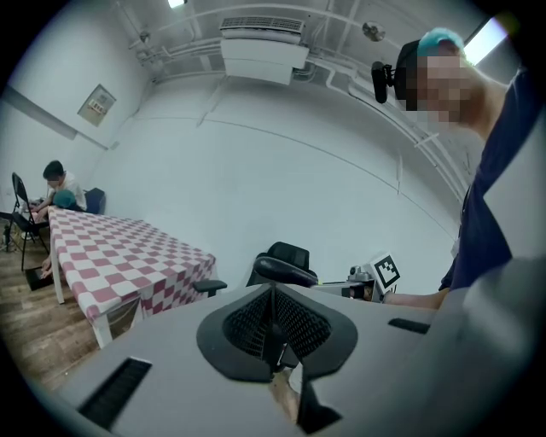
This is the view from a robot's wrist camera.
Could you estimate how far the point at (338, 175) is from the camera, in mm? Just the number.
1229
Depth reading at the point at (211, 153), in mm? Just the number.
1199
The point at (318, 142) — depth, in mm? Just the number.
1256
How far is it from the point at (318, 142) over to the point at (345, 212), in mm? Just the number.
809
How far is the point at (211, 153) to the point at (201, 166), in mm? Just the number.
178
